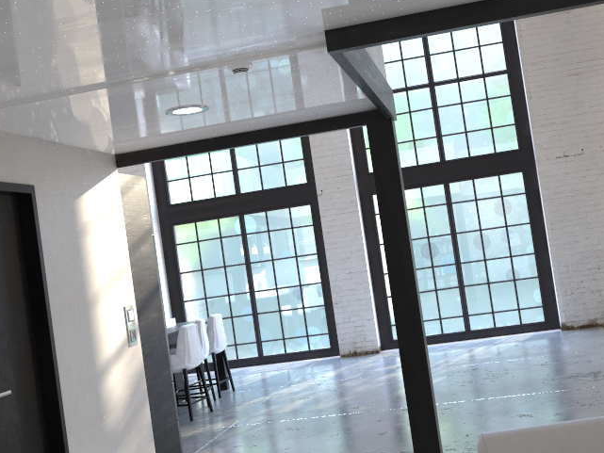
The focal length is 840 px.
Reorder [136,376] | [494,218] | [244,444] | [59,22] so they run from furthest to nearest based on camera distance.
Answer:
[494,218], [244,444], [136,376], [59,22]

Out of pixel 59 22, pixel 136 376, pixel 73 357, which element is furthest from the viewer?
pixel 136 376

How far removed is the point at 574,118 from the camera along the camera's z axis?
10961 mm

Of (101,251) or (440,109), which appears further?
(440,109)

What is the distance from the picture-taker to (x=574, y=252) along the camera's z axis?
1095cm

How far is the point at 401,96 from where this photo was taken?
11.8m

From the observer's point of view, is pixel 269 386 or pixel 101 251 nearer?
pixel 101 251

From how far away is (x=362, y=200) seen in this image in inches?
466

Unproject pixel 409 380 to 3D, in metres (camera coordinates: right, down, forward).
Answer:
(0.64, 0.92, 4.98)

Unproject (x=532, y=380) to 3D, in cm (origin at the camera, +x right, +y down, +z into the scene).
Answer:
(217, 144, 777)

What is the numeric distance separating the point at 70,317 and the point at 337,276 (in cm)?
721

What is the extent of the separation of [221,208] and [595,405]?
7068mm

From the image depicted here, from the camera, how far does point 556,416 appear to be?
615 centimetres

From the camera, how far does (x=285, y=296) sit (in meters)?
12.1

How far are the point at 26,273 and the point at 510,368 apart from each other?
565 cm

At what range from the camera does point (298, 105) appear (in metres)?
4.66

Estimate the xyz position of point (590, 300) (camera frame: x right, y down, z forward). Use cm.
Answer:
(381, 98, 1090)

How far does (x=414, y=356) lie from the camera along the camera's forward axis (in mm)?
4973

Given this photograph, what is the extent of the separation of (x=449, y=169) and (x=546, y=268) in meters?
1.89

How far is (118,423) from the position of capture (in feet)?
16.5

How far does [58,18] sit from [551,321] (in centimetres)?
975

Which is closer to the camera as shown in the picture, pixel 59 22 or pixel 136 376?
pixel 59 22

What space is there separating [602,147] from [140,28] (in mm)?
9208
